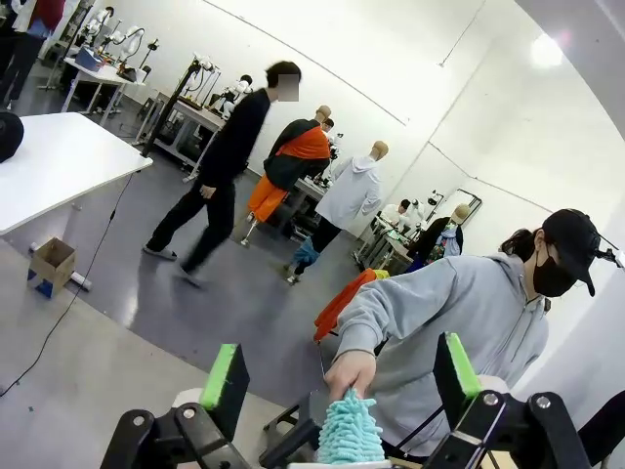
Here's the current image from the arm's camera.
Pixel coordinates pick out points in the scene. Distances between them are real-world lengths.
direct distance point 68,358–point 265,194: 96.5 inches
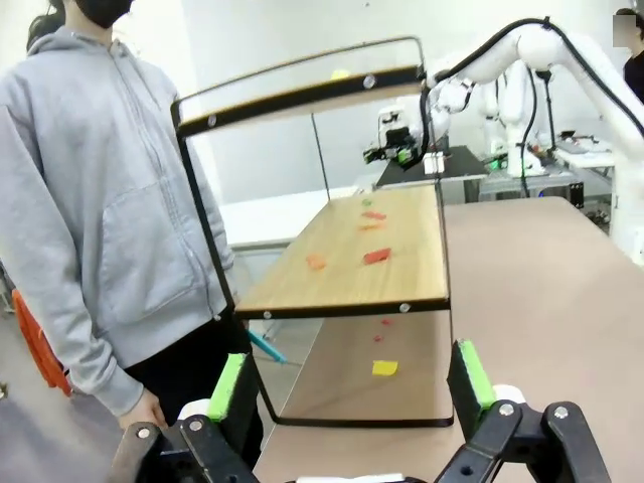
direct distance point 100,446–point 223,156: 68.2 inches
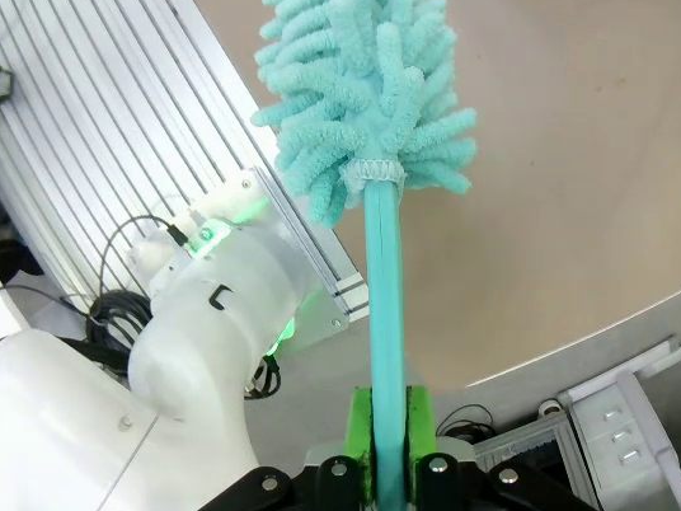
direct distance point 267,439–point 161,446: 60.2 inches
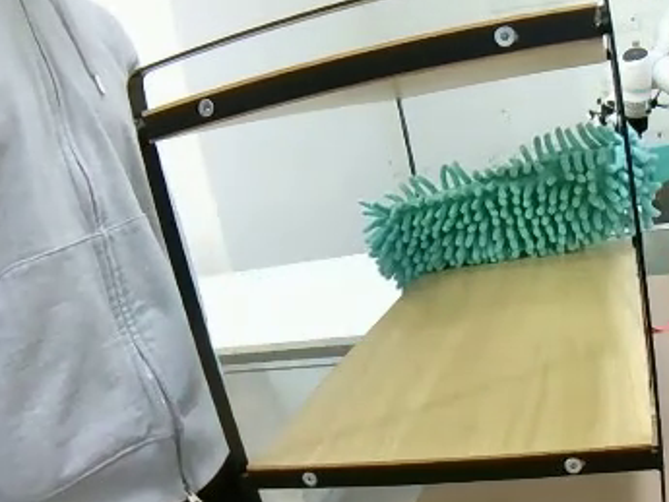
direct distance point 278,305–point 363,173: 55.4 inches
